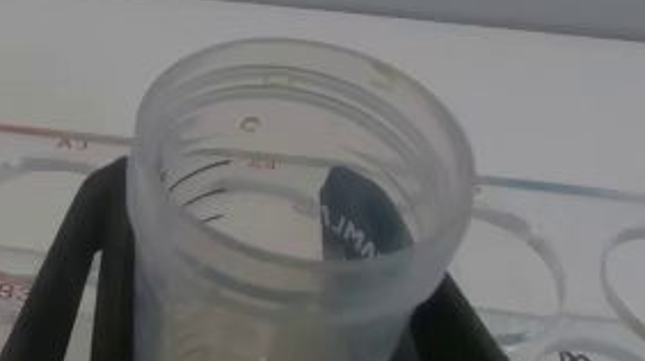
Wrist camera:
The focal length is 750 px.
| nearest pick (pixel (465,46), pixel (17,81)) | Pixel (17,81) |
| depth reading for pixel (504,5) | 32.4 centimetres |
| closest to lens, pixel (630,35) or pixel (547,87) | Pixel (547,87) |
| pixel (614,161) distance from lens | 26.7 centimetres |
